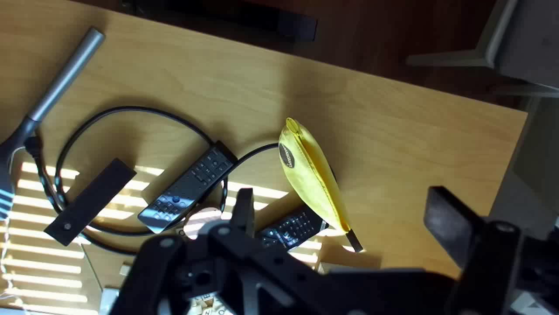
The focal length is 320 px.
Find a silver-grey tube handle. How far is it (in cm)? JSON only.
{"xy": [92, 40], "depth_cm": 44.4}
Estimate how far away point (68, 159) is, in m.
0.502
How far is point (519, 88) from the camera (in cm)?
132.7
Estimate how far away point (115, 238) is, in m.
0.546
